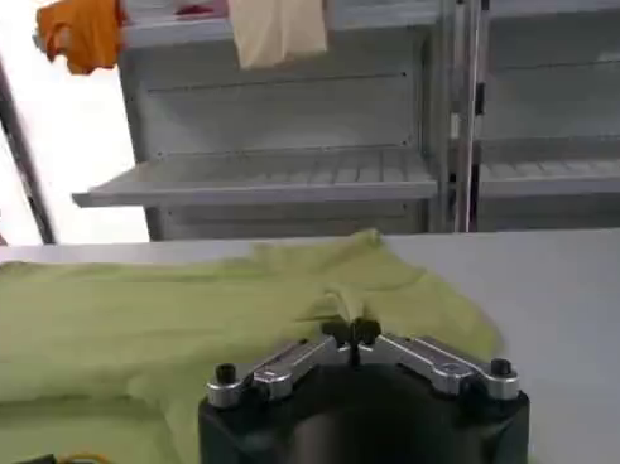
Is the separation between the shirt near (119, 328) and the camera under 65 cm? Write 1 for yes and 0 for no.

1

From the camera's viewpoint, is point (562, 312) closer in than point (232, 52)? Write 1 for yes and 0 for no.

1

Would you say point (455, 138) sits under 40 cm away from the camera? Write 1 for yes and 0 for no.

0

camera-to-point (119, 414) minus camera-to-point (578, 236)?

About -18 cm

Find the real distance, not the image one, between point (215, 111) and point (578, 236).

About 113 cm

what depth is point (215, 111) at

About 133 cm

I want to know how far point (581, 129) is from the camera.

About 119 cm

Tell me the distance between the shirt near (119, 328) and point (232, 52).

About 108 cm

